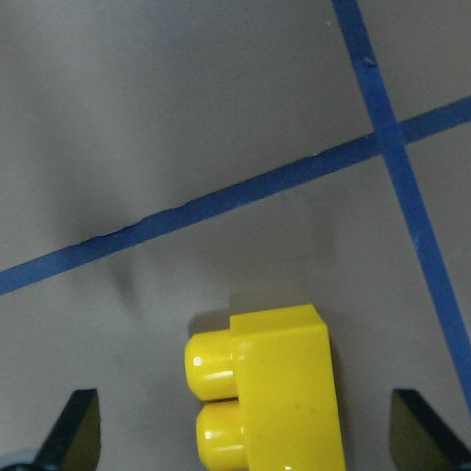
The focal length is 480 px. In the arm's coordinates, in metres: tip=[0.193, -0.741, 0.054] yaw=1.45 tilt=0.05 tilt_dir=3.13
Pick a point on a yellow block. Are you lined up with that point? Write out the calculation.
Yellow block: pixel (265, 389)
Spot straight below the gripper: (243, 367)
Offset right in the image ≈ 0.008 m
Offset up in the image ≈ -0.009 m
Image right, in the arm's axes = (cos(yaw), sin(yaw)) = (cos(1.45), sin(1.45)) = (0.121, 0.993)
Image up, in the arm's axes = (-sin(yaw), cos(yaw)) = (-0.993, 0.121)
Move = offset right × image right + offset up × image up = 0.008 × (0.121, 0.993) + (-0.009) × (-0.993, 0.121) = (0.010, 0.007) m
New position = tip + move = (0.193, -0.741) + (0.010, 0.007) = (0.203, -0.734) m
Length of the move = √(0.010² + 0.007²) = 0.012 m
Lined up (within 0.02 m)? 0.012 < 0.02, so yes
